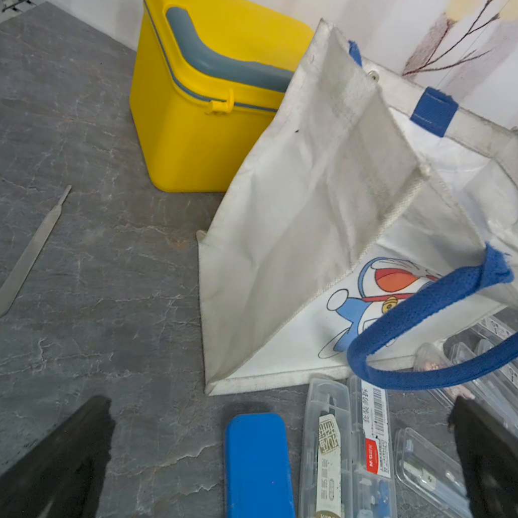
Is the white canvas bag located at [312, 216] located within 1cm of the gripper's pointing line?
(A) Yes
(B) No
(B) No
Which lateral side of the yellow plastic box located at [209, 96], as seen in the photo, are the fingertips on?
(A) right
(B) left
(A) right
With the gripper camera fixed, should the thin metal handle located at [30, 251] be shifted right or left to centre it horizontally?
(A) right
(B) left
(A) right
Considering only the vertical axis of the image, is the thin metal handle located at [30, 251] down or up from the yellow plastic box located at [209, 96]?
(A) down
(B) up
(A) down
